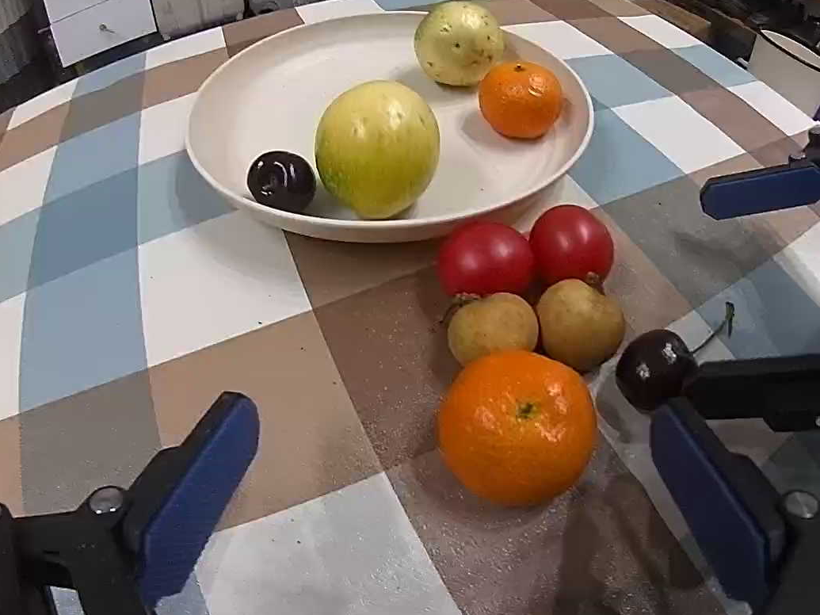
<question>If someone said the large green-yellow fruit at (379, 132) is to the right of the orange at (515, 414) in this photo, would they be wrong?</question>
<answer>yes</answer>
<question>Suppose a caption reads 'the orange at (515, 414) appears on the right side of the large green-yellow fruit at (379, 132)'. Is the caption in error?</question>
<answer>no</answer>
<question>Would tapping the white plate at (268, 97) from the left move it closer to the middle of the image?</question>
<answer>yes</answer>
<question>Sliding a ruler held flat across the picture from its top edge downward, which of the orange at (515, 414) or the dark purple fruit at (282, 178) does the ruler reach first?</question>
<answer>the dark purple fruit</answer>
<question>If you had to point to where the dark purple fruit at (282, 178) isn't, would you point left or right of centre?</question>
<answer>right</answer>
